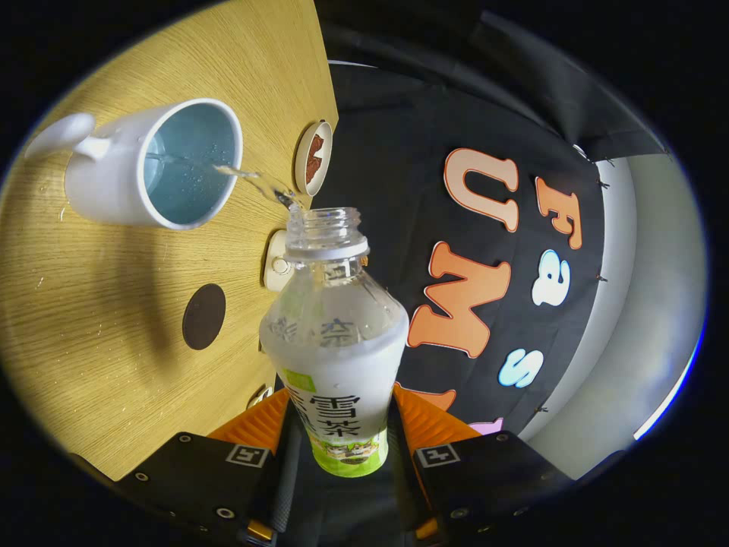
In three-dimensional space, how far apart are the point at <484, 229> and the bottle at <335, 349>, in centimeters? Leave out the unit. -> 81.8
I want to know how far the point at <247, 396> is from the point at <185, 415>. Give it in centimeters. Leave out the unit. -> 28.0
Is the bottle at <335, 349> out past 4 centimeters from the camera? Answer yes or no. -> yes
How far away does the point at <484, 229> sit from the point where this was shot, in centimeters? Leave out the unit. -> 75.6
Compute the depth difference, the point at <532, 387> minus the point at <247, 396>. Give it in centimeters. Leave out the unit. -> 27.9
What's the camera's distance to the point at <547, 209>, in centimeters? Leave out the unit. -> 79.5
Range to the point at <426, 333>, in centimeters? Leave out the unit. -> 71.9
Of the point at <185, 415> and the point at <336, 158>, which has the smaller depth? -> point at <185, 415>
